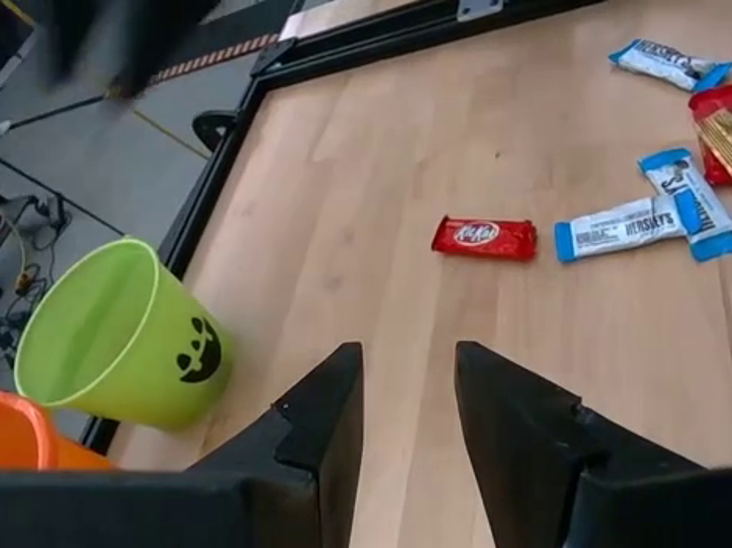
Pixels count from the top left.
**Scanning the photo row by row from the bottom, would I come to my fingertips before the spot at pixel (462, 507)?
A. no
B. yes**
A. no

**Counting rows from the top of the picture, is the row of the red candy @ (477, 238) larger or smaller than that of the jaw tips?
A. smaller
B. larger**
A. smaller

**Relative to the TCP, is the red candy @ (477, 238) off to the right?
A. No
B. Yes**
B. Yes

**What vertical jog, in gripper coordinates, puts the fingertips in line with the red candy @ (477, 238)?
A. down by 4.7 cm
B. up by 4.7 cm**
A. down by 4.7 cm

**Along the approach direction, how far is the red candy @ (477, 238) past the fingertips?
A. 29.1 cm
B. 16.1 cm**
A. 29.1 cm

